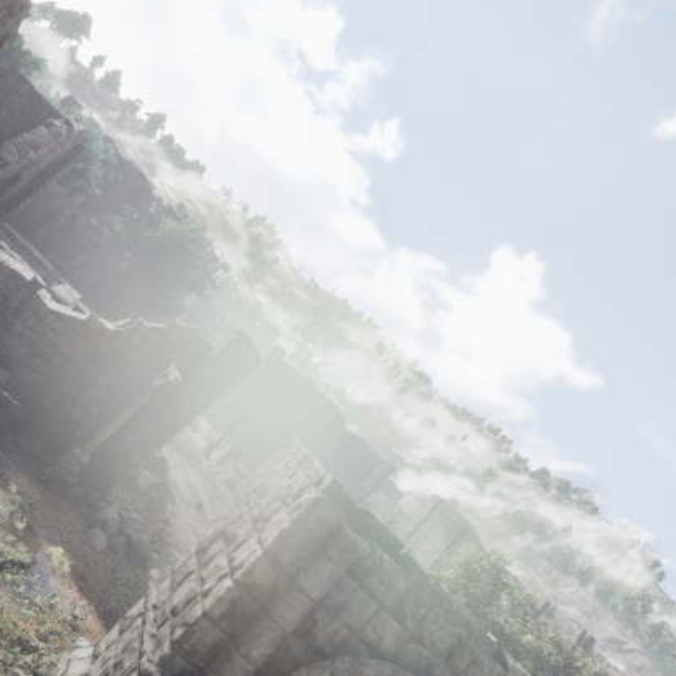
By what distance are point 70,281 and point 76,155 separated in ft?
60.1

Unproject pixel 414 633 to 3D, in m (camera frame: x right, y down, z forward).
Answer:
(1.38, 5.28, 9.14)

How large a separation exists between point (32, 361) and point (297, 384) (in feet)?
150

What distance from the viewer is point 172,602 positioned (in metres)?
9.13

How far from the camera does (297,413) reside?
61.6 m

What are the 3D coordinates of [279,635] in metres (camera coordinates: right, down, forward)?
(-0.90, 4.67, 8.19)

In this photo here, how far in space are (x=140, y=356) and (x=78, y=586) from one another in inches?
288

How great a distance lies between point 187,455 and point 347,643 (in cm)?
2893

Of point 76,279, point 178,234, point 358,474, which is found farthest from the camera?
point 358,474

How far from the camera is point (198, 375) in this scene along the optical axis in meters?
18.1

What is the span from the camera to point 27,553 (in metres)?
11.4

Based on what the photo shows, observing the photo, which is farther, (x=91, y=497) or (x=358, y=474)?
(x=358, y=474)

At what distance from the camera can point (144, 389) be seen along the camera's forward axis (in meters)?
17.9

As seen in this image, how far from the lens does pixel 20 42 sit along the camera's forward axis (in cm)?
4364

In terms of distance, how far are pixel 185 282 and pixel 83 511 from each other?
33108mm

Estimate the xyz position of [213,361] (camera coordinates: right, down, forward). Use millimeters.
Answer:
(-4159, 853, 18199)

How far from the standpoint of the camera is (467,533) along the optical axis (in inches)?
1870

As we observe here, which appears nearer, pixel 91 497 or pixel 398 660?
pixel 398 660

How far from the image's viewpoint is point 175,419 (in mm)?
18066

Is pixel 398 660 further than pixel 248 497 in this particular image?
No

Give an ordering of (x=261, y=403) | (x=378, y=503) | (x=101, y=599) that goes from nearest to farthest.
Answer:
1. (x=101, y=599)
2. (x=378, y=503)
3. (x=261, y=403)

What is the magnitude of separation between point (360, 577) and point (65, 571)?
7.66 metres

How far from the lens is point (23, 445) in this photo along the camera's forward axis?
15.8m
